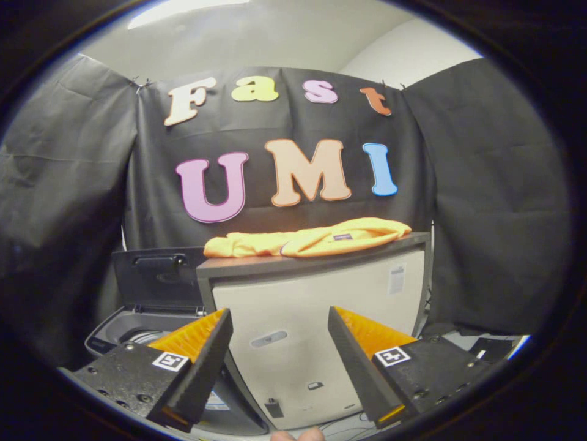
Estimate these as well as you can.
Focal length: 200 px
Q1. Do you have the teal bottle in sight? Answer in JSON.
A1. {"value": false}

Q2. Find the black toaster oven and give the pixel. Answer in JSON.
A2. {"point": null}

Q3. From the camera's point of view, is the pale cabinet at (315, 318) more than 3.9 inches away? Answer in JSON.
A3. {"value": true}

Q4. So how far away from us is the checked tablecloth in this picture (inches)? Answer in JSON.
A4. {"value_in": null}

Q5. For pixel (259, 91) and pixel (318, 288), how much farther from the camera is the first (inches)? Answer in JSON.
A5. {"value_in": 20.5}

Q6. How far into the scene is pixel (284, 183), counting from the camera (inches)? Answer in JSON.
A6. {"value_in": 29.5}

